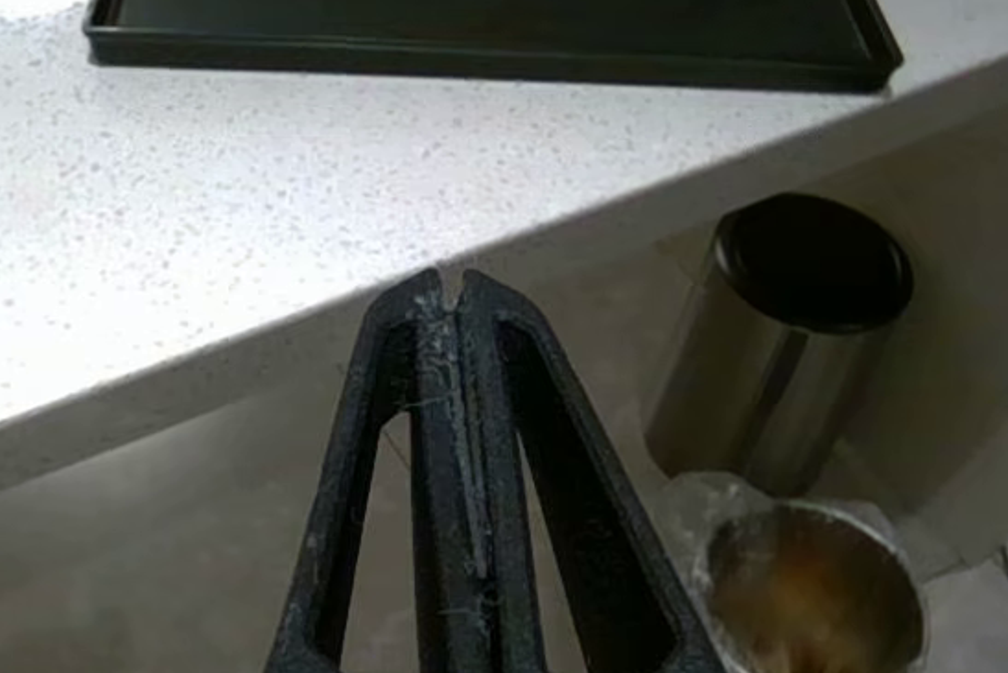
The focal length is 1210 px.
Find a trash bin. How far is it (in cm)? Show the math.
Pixel: (800, 292)
Edge pixels: (685, 311), (863, 383)
Size in the image = √((863 − 685)² + (383 − 311)²) = 192 px
True size ≈ 19.7 cm
Distance from the camera = focal length × true size / size in the image = 1210 × 19.7 / 192 = 124.2 cm
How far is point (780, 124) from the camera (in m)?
0.521
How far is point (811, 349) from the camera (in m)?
1.214
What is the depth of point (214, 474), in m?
1.424
